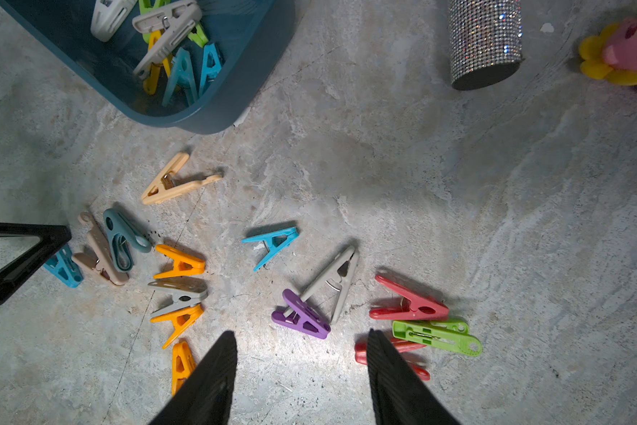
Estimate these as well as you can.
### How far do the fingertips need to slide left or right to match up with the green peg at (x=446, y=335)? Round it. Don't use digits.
Right: eleven centimetres

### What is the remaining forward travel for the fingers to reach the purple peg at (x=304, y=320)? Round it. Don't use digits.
Seven centimetres

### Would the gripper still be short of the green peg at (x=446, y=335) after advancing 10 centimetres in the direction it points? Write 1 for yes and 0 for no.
0

